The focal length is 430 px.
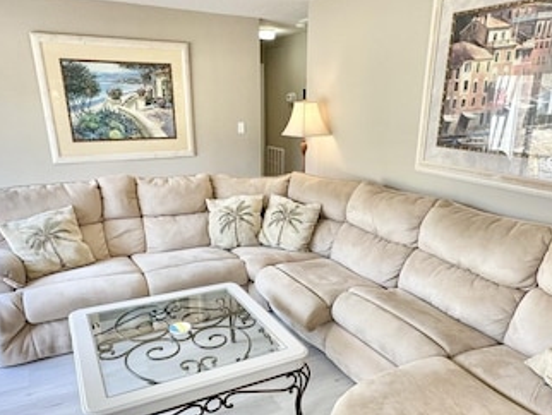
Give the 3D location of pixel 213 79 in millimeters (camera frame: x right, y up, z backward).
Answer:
(-631, 1277, -4732)

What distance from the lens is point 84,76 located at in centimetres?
417

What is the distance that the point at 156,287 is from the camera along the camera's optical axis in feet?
8.97

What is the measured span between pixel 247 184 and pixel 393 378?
2.35 meters

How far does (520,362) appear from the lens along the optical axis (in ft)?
5.79

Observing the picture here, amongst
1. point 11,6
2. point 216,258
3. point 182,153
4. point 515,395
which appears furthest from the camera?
point 182,153

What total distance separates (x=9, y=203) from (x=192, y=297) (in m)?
1.49

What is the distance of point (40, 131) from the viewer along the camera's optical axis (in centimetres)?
406

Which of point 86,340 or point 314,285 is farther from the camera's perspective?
point 314,285

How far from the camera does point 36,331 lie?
2500 millimetres

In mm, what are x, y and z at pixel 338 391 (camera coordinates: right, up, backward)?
(345, -1008, -2207)

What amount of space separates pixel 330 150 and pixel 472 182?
154cm

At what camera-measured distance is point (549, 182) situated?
2252 millimetres

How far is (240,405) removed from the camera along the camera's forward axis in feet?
6.87

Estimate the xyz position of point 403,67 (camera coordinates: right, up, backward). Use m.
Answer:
(0.90, 0.95, -3.15)

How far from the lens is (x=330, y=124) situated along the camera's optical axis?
3976 mm

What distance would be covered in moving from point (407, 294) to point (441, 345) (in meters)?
0.58

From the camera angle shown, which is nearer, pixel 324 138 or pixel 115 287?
pixel 115 287

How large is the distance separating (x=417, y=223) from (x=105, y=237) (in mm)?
2241

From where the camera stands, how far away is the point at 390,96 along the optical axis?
328cm

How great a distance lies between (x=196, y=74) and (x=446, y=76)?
8.75 ft

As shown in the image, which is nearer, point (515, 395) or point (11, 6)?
point (515, 395)

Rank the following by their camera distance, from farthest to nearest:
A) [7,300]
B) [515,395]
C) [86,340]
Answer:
[7,300] → [86,340] → [515,395]
